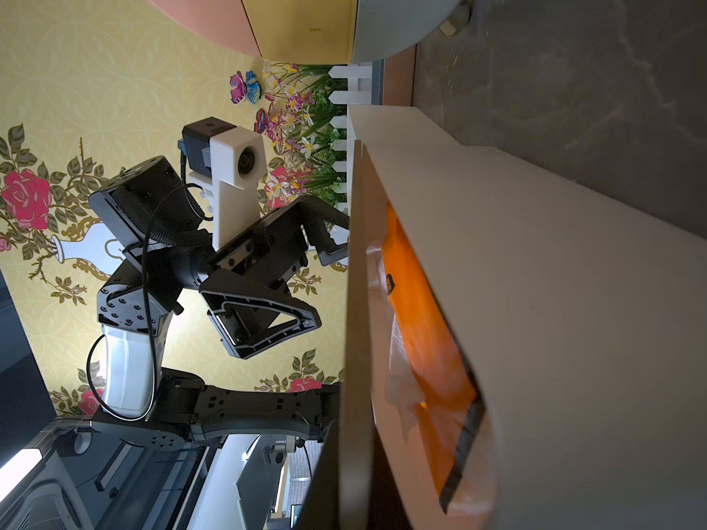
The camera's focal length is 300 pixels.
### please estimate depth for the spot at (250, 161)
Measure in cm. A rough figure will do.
~25 cm

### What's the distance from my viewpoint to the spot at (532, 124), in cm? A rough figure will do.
~18 cm

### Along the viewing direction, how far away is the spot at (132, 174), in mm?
~283 mm

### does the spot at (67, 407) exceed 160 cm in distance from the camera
no

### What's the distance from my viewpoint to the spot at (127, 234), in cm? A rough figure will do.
~29 cm

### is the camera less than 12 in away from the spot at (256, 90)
no

